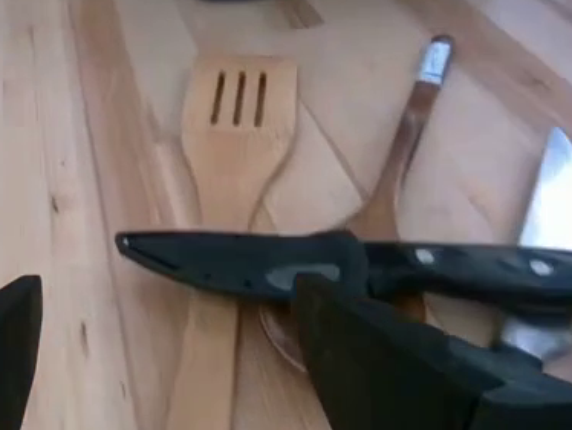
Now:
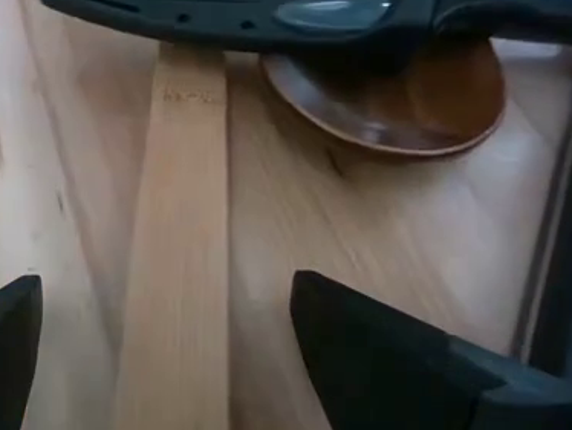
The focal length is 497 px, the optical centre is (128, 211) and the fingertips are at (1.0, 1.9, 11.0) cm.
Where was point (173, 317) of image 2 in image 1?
out of view
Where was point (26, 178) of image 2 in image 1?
[102, 370]
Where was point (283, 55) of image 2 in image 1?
[275, 310]
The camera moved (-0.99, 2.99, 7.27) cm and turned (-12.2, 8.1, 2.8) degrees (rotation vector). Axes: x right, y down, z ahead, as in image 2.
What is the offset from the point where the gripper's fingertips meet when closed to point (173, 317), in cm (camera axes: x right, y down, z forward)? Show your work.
Same point in image 1: out of view, so can't triangulate
Depth by eye ≈ 10.9 cm
Right of the camera = (x - centre x) × depth / focal length = (173 - 128) × 10.9 / 497 = 1.0 cm
Down from the camera = (y - centre y) × depth / focal length = (317 - 211) × 10.9 / 497 = 2.3 cm
From the fingertips = (right, down, depth) - fingertips = (1.0, 2.3, 10.9) - (1.0, 1.9, 11.0) = (0.0, 0.4, -0.1) cm
Between the fingers? yes
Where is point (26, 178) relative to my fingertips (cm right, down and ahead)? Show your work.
Same point in image 1: (102, 370)
Lens distortion: small
Without the rotation = (102, 370) rotated by (12.2, -8.1, -2.8) degrees = (38, 263)
Shift in y = 263 - 178 = 85 px
Pixels from centre = 263 - 211 = 52 px
Depth = (focal length × move down - pixels from centre × move ahead) / shift = (497 × 2.99 - 52 × 7.27) / 85 = (1486.03 - 378.04) / 85 = 1107.99 / 85 = 13.0 cm
Right of the camera = (x - centre x) × depth / focal length = (26 - 128) × 13.0 / 497 = -2.7 cm
Down from the camera = (y - centre y) × depth / focal length = (178 - 211) × 13.0 / 497 = -0.9 cm
From the fingertips = (right, down, depth) - fingertips = (-2.7, -0.9, 13.0) - (1.0, 1.9, 11.0) = (-3.7, -2.8, 2.0) cm
Between the fingers? no
